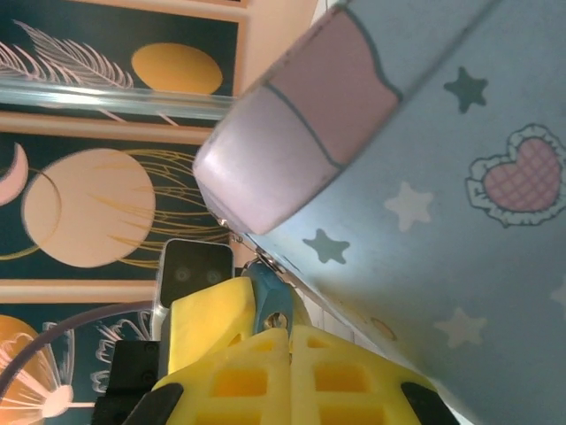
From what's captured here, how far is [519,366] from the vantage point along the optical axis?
0.215 feet

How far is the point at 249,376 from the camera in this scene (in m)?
0.07

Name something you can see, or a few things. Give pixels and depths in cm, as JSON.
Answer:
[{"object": "frilled pink heart", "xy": [522, 173], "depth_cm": 6.1}]

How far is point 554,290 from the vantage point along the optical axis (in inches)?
2.43

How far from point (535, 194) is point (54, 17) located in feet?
2.48

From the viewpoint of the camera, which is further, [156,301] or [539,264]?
[156,301]

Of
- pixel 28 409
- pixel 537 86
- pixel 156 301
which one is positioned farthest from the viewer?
pixel 28 409

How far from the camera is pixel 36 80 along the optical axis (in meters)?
0.73

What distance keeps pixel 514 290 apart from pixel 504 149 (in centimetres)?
2.6

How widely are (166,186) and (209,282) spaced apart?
0.60 metres

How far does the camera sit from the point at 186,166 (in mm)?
777

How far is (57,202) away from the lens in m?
0.70

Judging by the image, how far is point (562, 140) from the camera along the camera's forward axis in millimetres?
60

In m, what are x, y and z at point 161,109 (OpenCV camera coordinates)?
(-0.274, -0.241, 0.785)

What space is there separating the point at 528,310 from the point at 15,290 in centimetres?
80.3

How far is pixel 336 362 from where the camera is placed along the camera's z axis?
0.07m

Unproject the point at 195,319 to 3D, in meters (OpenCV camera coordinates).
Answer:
(-0.029, 0.034, 0.116)

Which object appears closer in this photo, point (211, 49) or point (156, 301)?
point (156, 301)
